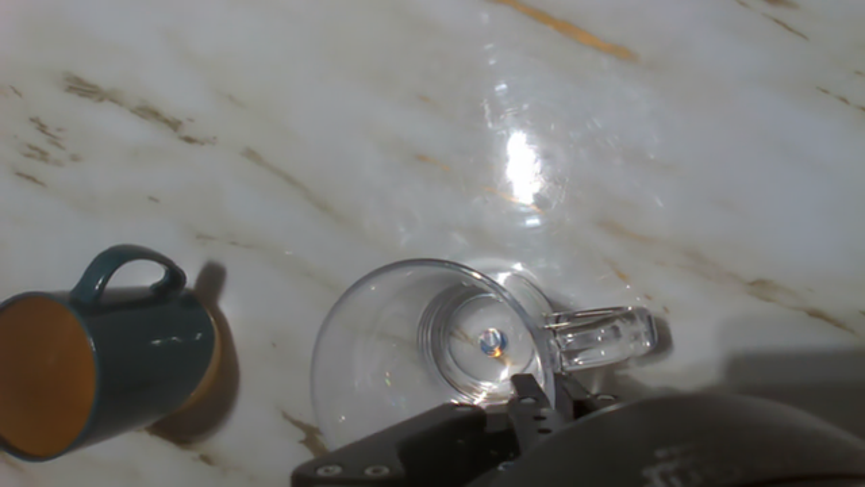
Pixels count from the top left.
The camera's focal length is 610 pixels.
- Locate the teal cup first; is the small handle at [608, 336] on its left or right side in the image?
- Right
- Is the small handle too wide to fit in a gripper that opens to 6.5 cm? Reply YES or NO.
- NO
